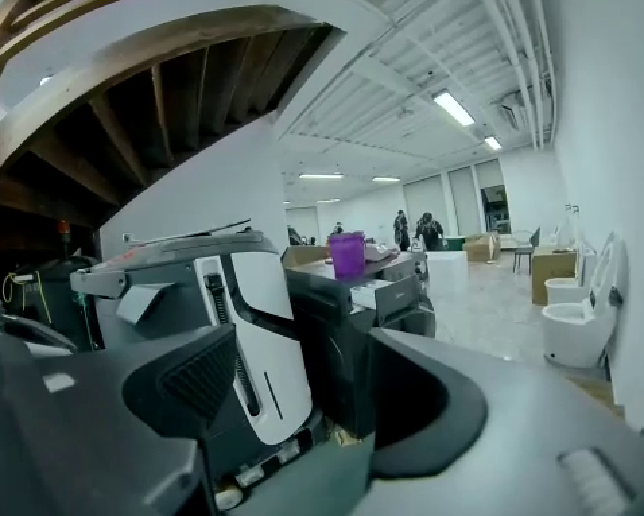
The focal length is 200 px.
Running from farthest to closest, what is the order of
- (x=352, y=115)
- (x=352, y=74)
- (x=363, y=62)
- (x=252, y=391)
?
(x=352, y=115) > (x=352, y=74) > (x=363, y=62) > (x=252, y=391)

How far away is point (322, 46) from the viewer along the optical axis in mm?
1132

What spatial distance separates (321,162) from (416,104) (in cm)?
251.6

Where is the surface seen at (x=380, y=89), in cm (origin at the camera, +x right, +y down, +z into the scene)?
(76.1, -200.6, 194.9)

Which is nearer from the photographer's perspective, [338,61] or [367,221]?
[338,61]

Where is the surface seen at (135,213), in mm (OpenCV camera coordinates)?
(-1556, -328, 1282)

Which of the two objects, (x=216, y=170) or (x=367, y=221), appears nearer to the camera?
(x=216, y=170)

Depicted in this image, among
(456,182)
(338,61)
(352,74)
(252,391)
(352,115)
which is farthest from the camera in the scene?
(456,182)

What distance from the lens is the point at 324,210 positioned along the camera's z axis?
5926mm

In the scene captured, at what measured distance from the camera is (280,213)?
2195 mm

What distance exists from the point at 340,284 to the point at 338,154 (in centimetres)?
376.9

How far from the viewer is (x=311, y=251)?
1.830 m

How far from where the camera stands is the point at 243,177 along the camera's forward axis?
186.3 centimetres

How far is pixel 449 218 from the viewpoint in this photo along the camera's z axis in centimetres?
474.3

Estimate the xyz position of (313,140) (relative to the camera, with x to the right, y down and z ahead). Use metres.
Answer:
(-0.123, -1.955, 3.062)

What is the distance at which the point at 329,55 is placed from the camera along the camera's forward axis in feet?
3.725

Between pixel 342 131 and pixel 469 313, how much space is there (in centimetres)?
327.5

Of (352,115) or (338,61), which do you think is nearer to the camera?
(338,61)

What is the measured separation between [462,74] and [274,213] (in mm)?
2799

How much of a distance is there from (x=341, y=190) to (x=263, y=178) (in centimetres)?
376.3

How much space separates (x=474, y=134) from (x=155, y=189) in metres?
5.106

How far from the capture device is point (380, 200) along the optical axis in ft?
17.252

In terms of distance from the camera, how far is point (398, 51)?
1342 millimetres
